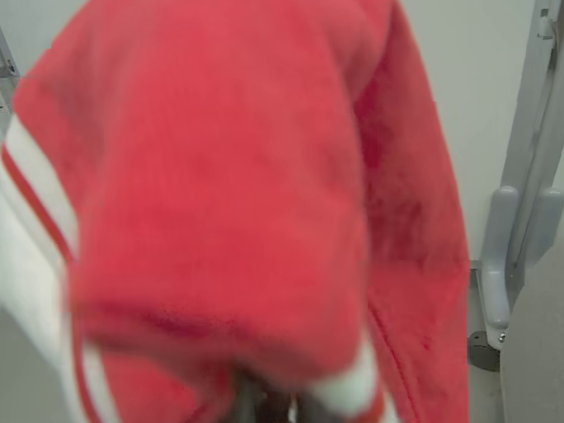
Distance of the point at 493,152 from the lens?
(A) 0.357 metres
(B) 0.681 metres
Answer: B
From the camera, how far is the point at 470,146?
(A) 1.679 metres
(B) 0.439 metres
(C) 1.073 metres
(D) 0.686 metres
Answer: D
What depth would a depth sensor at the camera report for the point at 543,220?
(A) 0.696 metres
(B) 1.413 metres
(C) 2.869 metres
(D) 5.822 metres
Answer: A
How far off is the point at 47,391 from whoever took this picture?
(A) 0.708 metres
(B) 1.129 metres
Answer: A
